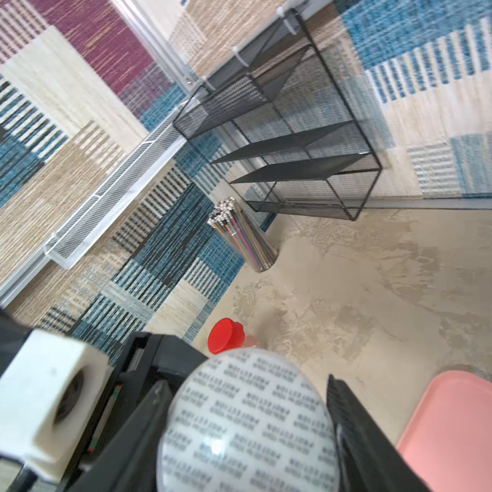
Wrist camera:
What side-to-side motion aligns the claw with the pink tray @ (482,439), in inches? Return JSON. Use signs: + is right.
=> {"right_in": 9.6}
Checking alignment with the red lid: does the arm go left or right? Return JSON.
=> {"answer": "left"}
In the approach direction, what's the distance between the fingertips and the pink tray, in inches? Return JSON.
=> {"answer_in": 4.5}
